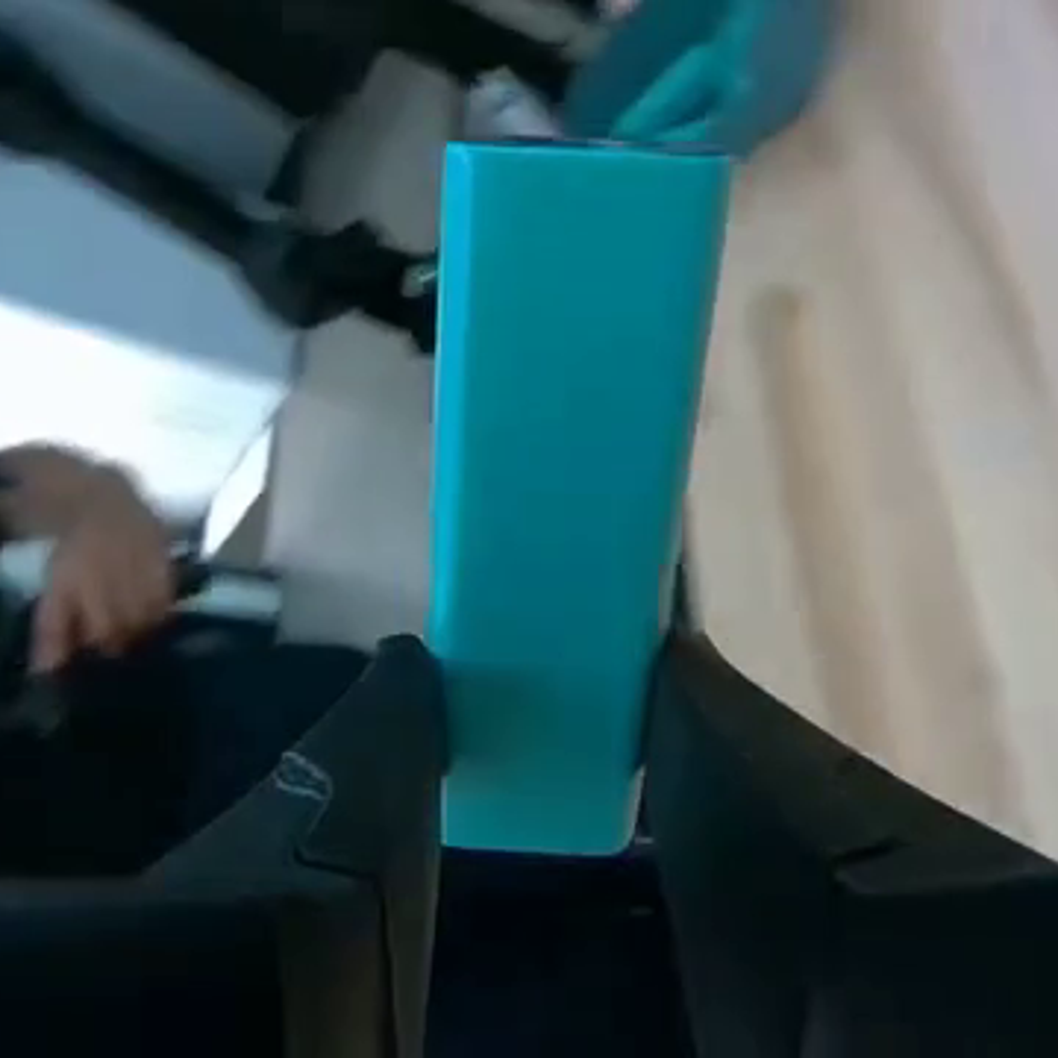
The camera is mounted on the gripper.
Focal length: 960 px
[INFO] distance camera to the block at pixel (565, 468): 3.6 inches
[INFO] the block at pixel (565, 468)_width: 0.9 inches
